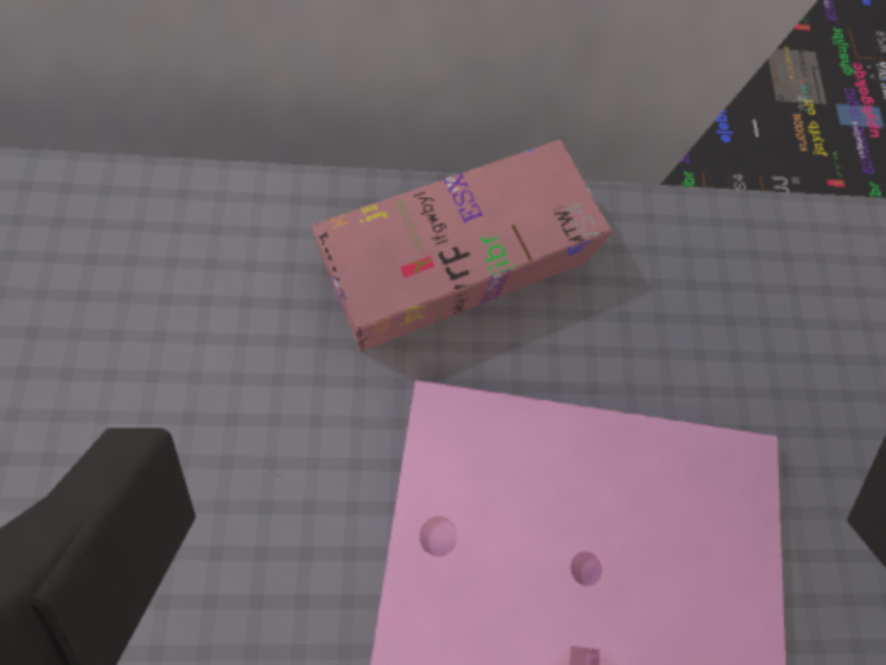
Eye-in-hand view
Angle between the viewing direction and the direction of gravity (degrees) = 17 deg
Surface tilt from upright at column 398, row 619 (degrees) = 90 deg
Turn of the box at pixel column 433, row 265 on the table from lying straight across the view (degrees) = 24 deg
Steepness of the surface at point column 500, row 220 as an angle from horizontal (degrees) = 0 deg
